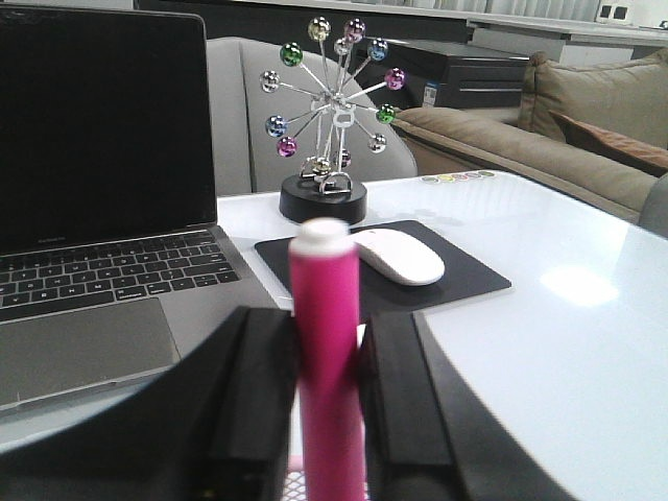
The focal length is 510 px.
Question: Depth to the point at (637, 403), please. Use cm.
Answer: approx. 36.1 centimetres

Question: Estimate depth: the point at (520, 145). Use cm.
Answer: approx. 128.6 centimetres

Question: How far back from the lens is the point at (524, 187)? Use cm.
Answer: approx. 77.5 centimetres

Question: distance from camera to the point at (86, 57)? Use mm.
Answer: approx. 445 millimetres

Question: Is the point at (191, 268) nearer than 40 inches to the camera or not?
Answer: yep

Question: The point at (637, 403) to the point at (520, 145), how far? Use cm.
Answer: approx. 101.3 centimetres

